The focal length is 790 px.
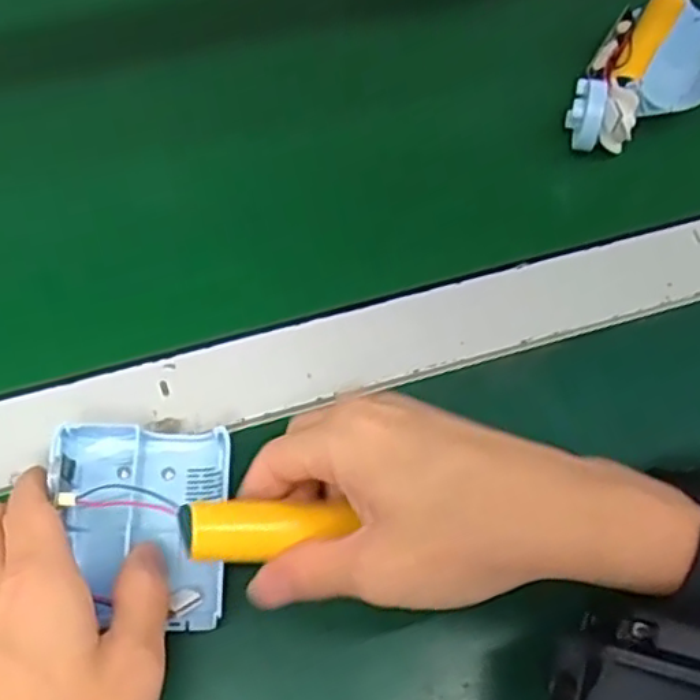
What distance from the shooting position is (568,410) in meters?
0.363

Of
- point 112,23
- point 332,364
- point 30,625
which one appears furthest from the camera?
point 112,23

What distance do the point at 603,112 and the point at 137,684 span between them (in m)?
0.341

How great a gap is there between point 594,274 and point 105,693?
0.941ft

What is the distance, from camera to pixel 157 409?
34.7cm

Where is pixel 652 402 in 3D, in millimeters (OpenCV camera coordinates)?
(140, 25, 369)

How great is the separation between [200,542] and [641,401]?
0.215 metres

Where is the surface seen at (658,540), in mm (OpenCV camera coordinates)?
(92, 57, 234)

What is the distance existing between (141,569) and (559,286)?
23.5 centimetres

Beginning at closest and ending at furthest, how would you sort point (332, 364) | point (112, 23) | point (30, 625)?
point (30, 625)
point (332, 364)
point (112, 23)

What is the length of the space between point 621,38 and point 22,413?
365mm

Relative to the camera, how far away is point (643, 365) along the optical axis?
37.7 centimetres

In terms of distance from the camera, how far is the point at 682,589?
0.242m

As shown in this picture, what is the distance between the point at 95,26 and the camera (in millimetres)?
629

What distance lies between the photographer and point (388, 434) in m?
0.255

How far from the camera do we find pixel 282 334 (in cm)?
36.2

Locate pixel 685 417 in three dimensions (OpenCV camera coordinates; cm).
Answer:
(15.3, 3.1, 36.3)

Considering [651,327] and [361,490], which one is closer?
[361,490]

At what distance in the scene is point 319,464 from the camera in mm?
265

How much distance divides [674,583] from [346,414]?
0.114 meters

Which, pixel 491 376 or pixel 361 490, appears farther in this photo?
pixel 491 376

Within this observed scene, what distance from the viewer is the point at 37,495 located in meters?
0.286
